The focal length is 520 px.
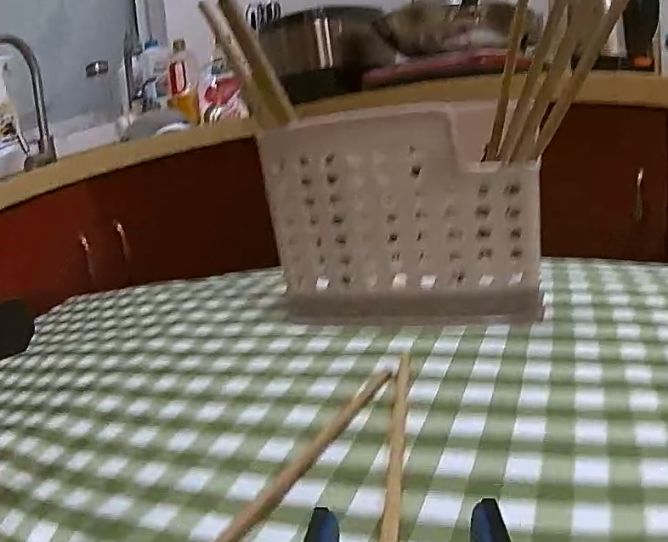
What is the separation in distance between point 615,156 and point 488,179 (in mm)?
392

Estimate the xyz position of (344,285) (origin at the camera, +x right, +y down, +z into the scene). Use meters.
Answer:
(0.007, 0.010, 0.367)

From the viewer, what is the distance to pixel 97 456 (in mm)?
261

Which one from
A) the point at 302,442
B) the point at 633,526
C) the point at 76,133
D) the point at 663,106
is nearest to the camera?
the point at 633,526

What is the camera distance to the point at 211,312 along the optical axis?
46.6 centimetres

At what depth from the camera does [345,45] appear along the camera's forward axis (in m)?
1.086

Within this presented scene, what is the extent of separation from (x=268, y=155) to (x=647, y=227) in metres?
0.496

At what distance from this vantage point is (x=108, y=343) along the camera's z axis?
0.440 metres

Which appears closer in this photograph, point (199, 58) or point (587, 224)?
point (587, 224)

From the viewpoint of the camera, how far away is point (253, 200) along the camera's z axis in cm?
102.6

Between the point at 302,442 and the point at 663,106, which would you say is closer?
the point at 302,442

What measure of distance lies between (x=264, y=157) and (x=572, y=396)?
252 mm

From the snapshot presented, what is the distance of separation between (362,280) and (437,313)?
56mm

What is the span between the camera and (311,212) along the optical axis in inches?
14.14

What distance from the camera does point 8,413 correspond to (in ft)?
1.130

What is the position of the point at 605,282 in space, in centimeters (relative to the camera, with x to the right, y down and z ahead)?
(22.1, 0.1, 38.9)

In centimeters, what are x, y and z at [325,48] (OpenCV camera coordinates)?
(-3.2, -49.4, 107.8)

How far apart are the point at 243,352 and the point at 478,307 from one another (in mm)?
166

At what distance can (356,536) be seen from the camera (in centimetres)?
17.4

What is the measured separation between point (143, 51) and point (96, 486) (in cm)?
137.2

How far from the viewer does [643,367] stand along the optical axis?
254mm

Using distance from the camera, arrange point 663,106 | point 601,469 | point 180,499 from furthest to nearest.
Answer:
point 663,106 > point 180,499 > point 601,469

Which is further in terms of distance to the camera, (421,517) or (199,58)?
(199,58)
